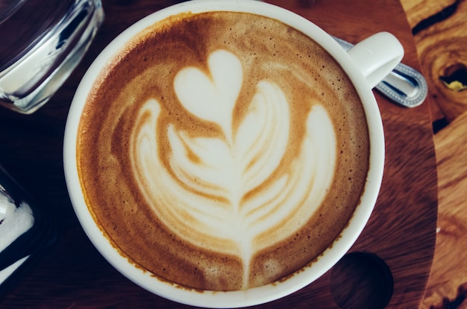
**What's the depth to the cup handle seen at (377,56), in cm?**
24.7cm

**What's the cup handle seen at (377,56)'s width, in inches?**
0.5in

